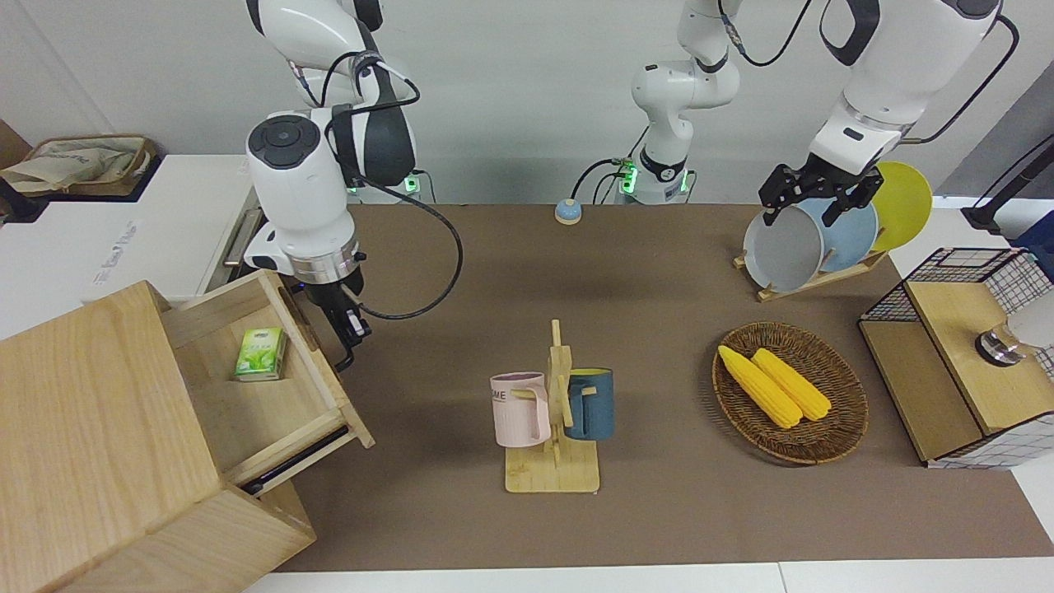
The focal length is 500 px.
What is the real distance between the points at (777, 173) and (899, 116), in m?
0.155
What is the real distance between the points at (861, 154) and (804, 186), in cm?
12.4
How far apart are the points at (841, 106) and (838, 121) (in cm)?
2.3
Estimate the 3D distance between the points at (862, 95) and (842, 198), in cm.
17.7
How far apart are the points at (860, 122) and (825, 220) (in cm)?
21.7
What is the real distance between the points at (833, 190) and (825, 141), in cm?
14.0
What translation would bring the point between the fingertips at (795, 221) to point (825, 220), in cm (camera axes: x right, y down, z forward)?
4.3, -0.2, -0.4
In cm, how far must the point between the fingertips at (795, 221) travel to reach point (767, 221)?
5.0
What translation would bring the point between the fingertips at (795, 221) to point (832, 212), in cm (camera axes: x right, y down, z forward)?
4.4, -1.2, -2.1
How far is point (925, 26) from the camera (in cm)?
49.4
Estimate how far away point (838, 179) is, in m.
0.652
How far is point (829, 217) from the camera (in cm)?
76.1
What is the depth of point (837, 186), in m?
0.688
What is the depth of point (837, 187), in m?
0.688
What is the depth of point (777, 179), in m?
0.697
